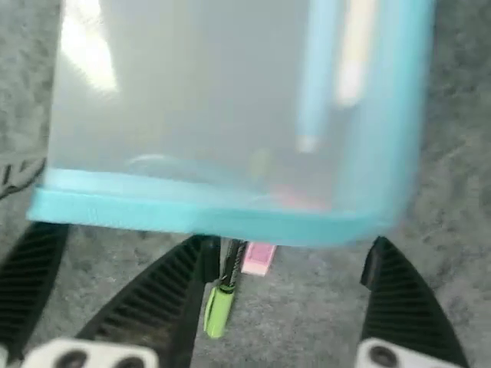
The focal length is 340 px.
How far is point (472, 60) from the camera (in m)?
0.18
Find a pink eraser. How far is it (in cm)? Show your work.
Position in the image: (259, 253)
Opposite edges: (245, 255), (270, 262)
Span in pixels = √((270 − 245)² + (262 − 255)²) = 26 px
Real span ≈ 1.7 cm
Distance = focal length × real span ÷ span in pixels = 340 × 1.7 ÷ 26 = 22.2 cm
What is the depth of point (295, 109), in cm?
16.6
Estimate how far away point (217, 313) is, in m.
0.24
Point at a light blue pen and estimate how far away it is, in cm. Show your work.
Position in the image: (317, 72)
Opposite edges: (302, 74), (332, 77)
Span in pixels = √((332 − 302)² + (77 − 74)²) = 30 px
Real span ≈ 1.4 cm
Distance = focal length × real span ÷ span in pixels = 340 × 1.4 ÷ 30 = 15.9 cm
